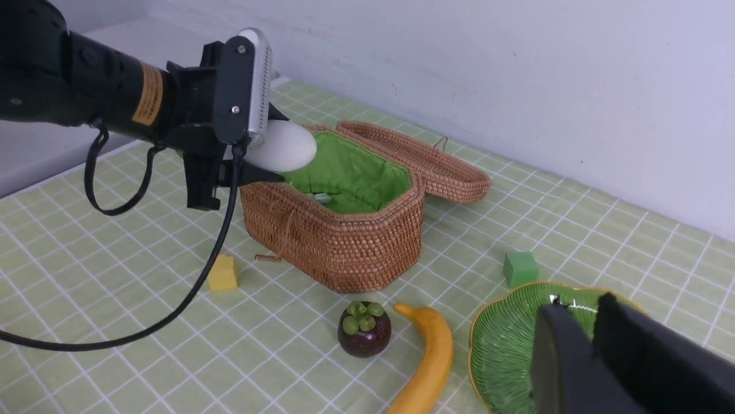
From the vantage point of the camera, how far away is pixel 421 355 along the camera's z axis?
2.015ft

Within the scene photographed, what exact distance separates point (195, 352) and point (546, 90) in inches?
25.86

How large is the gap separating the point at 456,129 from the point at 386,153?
0.293m

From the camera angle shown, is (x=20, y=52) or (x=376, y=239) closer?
(x=20, y=52)

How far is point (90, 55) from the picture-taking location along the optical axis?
0.377 meters

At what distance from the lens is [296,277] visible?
0.719 meters

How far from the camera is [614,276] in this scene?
28.08 inches

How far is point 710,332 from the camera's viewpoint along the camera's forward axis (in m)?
0.638

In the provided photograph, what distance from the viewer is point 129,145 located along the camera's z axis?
3.341 feet

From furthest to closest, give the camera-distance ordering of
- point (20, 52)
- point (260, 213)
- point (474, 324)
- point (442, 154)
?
point (442, 154), point (260, 213), point (474, 324), point (20, 52)

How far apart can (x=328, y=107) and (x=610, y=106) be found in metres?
0.568

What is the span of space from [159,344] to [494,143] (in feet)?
2.146

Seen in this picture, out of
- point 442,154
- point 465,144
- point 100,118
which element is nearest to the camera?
point 100,118

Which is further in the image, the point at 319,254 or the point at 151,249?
the point at 151,249

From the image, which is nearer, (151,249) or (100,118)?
(100,118)

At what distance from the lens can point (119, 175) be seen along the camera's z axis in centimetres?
93.3

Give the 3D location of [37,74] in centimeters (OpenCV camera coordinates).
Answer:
(-22.6, -9.4, 34.6)

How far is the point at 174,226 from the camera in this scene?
813 mm

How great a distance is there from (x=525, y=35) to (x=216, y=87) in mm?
588

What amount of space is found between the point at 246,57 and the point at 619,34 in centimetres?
57.8

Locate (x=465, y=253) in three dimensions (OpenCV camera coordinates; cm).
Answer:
(12.7, 5.4, 75.6)

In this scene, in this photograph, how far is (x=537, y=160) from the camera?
928 millimetres

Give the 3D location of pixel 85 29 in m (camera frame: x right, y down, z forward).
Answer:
(-0.829, -0.529, 1.479)
